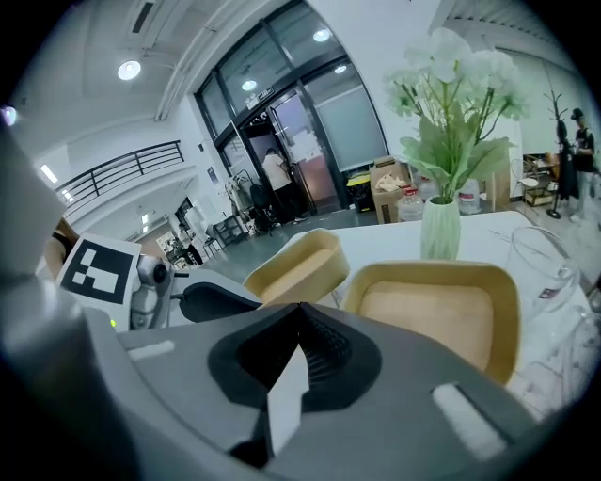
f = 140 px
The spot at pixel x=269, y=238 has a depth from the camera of three hundred one centimetres.
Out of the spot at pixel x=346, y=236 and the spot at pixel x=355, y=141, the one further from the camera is the spot at pixel x=355, y=141.
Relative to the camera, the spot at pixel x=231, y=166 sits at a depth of three hundred thirty-one centimetres.
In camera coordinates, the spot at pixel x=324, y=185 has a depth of two hundred sixty-three centimetres.
